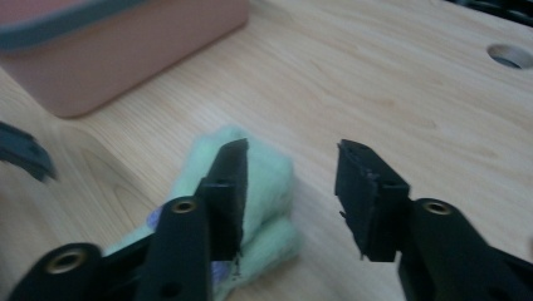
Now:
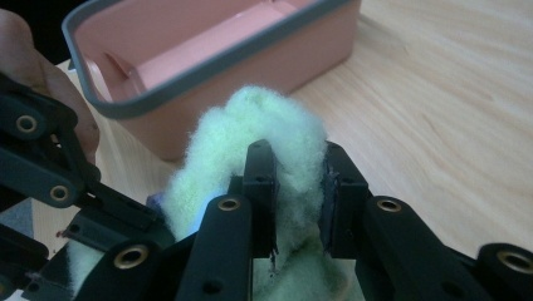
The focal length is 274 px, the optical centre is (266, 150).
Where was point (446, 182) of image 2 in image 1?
[334, 102]
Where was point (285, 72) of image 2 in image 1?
[190, 27]
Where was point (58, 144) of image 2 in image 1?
moved
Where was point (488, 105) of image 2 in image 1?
[354, 51]
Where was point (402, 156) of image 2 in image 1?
[299, 89]
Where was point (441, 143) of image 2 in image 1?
[326, 78]
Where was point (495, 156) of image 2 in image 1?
[364, 82]
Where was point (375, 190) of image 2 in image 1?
[281, 115]
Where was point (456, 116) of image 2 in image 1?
[334, 59]
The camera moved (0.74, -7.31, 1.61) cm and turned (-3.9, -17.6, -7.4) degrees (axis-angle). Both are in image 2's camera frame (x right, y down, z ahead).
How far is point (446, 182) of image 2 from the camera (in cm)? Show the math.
Match in image 1: (334, 102)
Lens distortion: small
With the camera's turn undone = (334, 102) rotated by (3.9, 17.6, 7.4) degrees = (444, 91)
Disparity in y = 91 - 182 = -91 px
Pixels from centre = 91 - 150 = -59 px
Depth = (focal length · move down - pixels from centre · move ahead) / disparity = (274 · (-7.31) - (-59) · 1.61) / (-91) = (-2002.94 - (-94.99)) / (-91) = -1907.95 / (-91) = 21.0 cm
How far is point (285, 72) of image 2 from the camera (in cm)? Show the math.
Match in image 1: (190, 27)
Lens distortion: small
With the camera's turn undone = (190, 27) rotated by (3.9, 17.6, 7.4) degrees = (292, 4)
Disparity in y = 4 - 72 = -68 px
Pixels from centre = 4 - 150 = -146 px
Depth = (focal length · move down - pixels from centre · move ahead) / disparity = (274 · (-7.31) - (-146) · 1.61) / (-68) = (-2002.94 - (-235.06)) / (-68) = -1767.88 / (-68) = 26.0 cm
